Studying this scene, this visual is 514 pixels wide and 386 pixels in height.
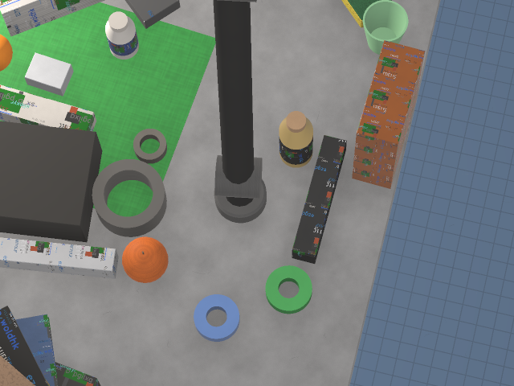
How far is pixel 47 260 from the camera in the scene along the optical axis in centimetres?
251.1

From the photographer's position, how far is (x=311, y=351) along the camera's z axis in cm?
250.2

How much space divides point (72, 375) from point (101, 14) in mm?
618

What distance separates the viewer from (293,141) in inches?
98.28

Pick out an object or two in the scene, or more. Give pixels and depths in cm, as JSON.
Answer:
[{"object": "box", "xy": [387, 114], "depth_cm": 240.2}]

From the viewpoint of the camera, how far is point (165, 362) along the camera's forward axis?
2.502 meters

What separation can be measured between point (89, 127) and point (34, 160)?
120 millimetres

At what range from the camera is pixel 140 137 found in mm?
2597

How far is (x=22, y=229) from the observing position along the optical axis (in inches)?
100.07

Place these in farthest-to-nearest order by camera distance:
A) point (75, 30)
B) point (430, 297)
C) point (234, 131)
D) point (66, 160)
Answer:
point (430, 297)
point (75, 30)
point (66, 160)
point (234, 131)

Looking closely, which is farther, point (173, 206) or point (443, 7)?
point (443, 7)

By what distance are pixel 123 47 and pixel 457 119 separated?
112.0 centimetres

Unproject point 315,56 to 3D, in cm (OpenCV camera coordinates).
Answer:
(9.4, -21.9, 265.6)

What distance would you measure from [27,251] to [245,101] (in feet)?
1.549

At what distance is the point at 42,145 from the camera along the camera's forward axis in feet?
8.280

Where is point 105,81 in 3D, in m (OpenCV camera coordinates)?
(-0.243, -0.179, 2.649)

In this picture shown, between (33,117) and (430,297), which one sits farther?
(430,297)

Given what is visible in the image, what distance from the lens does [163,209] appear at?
8.381 ft
